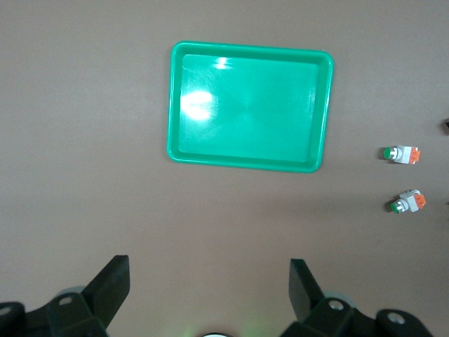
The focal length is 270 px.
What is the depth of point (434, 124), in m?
0.591
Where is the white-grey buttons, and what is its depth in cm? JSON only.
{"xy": [401, 154], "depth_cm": 57.2}
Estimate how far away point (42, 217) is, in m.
0.646
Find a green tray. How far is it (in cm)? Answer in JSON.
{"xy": [249, 48], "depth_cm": 55.7}
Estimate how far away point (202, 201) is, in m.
0.630
